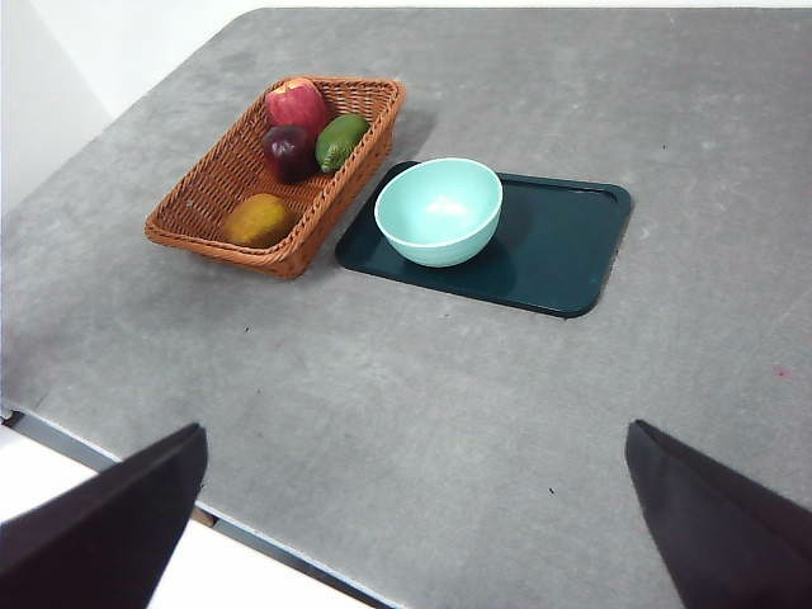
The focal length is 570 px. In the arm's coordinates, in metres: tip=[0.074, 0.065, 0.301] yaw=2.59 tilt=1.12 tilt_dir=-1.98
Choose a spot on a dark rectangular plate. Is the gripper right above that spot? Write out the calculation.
Dark rectangular plate: at (546, 263)
Spot straight below the gripper: below the image
Error right in the image ≈ 0.046 m
Error up in the image ≈ 0.318 m
Image right, in the arm's axes = (cos(yaw), sin(yaw)) = (cos(2.59), sin(2.59)) = (-0.852, 0.524)
Image up, in the arm's axes = (-sin(yaw), cos(yaw)) = (-0.524, -0.852)
Move = error right × image right + error up × image up = 0.046 × (-0.852, 0.524) + 0.318 × (-0.524, -0.852) = (-0.206, -0.247) m
New position = tip + move = (0.074, 0.065) + (-0.206, -0.247) = (-0.132, -0.182) m
Distance to move = √((-0.206)² + (-0.247)²) = 0.322 m
Lined up (within 0.02 m)? 0.322 ≥ 0.02, so no
